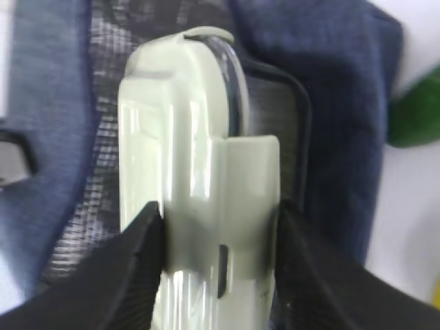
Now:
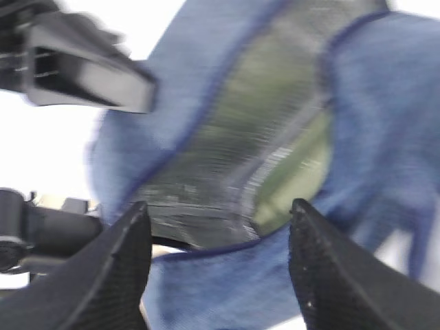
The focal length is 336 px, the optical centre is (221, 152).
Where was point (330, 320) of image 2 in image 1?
on the gripper
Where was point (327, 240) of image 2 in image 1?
on the gripper
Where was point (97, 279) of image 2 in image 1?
on the gripper
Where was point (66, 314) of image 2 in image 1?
on the gripper
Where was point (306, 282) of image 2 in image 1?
on the gripper
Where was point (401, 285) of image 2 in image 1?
on the gripper
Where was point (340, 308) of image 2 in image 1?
on the gripper
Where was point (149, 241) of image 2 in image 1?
on the gripper
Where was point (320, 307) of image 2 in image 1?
on the gripper
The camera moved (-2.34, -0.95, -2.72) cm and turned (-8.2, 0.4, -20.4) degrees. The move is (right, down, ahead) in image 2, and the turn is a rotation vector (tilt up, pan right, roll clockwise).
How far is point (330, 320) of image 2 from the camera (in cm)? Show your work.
In image 1: it moves with the camera, so can't triangulate
Depth ≈ 8.1 cm
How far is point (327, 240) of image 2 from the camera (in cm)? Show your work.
In image 1: it moves with the camera, so can't triangulate
Depth ≈ 8.8 cm
